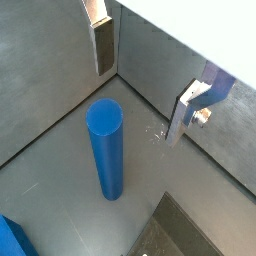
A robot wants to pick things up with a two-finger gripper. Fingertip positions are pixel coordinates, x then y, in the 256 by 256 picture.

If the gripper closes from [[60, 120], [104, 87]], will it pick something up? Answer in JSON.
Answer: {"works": false, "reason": "misses"}

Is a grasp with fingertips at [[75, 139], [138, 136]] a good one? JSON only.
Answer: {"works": true}

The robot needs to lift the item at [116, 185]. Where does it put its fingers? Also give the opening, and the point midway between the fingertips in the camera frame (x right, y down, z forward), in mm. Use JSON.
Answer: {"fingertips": [[81, 142], [131, 132]], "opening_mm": 62, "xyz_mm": [-22, 8, 193]}

